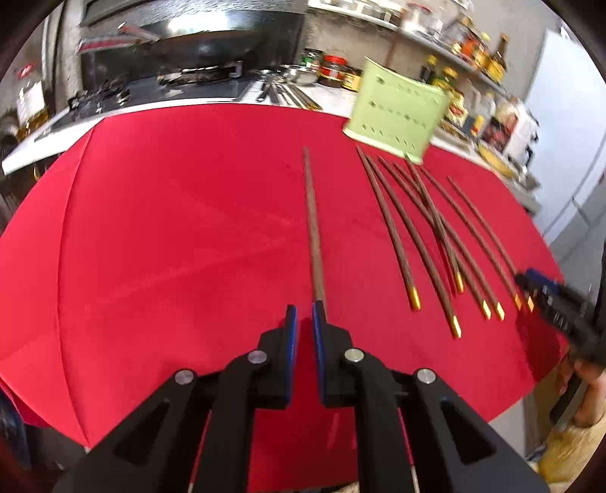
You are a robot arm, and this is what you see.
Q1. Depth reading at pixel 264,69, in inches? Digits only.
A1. 24.2

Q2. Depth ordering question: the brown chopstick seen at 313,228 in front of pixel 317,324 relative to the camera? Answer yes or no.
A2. no

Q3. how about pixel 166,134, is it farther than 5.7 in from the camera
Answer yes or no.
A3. yes

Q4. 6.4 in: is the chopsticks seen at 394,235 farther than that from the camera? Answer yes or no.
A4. yes

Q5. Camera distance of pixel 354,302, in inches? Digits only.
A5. 6.2

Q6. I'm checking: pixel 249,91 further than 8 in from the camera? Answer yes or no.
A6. yes

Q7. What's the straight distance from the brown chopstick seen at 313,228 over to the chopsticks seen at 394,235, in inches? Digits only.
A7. 3.1

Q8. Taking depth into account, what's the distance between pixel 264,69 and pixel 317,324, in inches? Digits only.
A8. 33.9

